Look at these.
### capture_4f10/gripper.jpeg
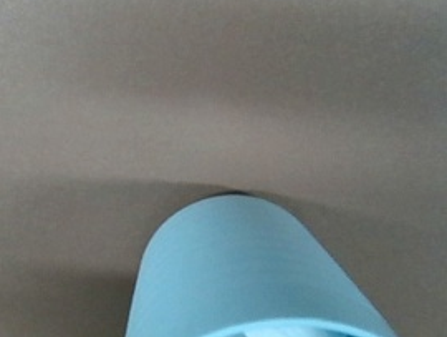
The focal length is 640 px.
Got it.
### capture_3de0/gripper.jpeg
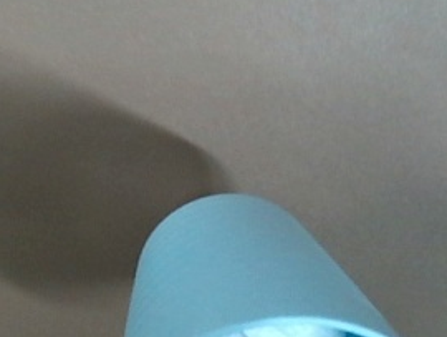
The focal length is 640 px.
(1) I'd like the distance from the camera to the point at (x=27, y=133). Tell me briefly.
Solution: 21.3 cm, roughly.
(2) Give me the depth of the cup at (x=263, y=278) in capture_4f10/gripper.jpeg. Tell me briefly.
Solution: 14.2 cm.
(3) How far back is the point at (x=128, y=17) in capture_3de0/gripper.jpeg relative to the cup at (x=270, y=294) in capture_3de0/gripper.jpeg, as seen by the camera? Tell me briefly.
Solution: Something like 7.2 cm.
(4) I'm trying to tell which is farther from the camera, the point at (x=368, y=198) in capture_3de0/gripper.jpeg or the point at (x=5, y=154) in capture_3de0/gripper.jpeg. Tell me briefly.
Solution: The farther one is the point at (x=368, y=198) in capture_3de0/gripper.jpeg.
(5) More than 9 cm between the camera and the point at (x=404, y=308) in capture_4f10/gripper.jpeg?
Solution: Yes
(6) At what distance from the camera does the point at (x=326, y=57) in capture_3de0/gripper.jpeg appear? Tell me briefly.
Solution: 22.4 cm, roughly.
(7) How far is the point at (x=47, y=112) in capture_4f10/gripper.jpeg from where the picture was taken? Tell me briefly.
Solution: Somewhere near 19.5 cm.
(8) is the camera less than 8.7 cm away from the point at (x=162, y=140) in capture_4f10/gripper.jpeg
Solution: No
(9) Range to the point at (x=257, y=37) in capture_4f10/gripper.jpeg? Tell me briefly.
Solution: 19.4 cm or so.
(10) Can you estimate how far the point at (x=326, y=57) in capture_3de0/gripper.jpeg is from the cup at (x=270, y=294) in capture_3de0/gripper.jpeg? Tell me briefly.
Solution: My estimate is 11.3 cm.
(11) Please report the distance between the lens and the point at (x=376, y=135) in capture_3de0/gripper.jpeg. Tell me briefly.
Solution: Looks like 23.9 cm.
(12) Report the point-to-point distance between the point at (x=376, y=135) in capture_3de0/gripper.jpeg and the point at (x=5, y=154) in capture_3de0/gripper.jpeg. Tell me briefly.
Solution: About 13.2 cm apart.
